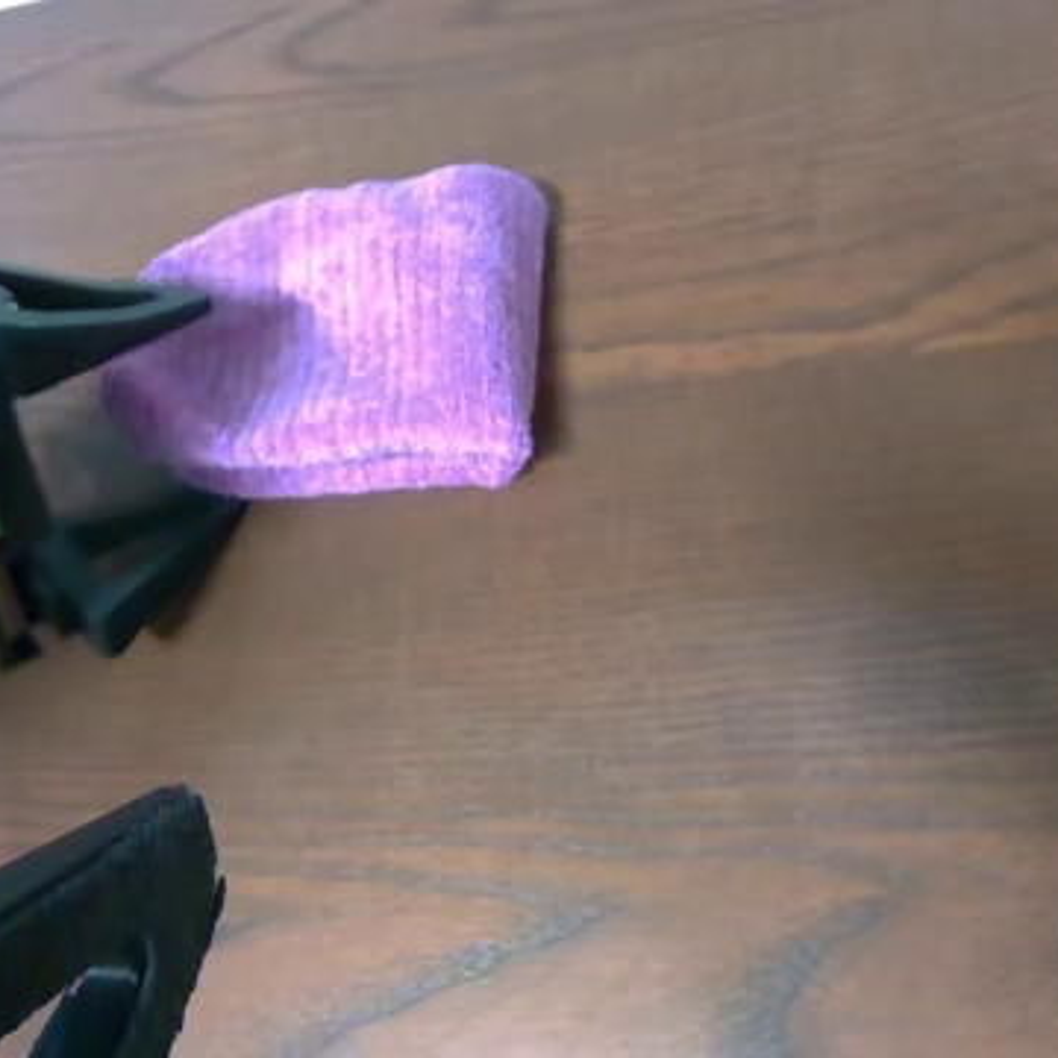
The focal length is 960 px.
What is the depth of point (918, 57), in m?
0.40
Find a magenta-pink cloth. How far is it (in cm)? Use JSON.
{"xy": [345, 383], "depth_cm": 33.8}
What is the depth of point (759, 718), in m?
0.29
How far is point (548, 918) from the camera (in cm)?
27.8
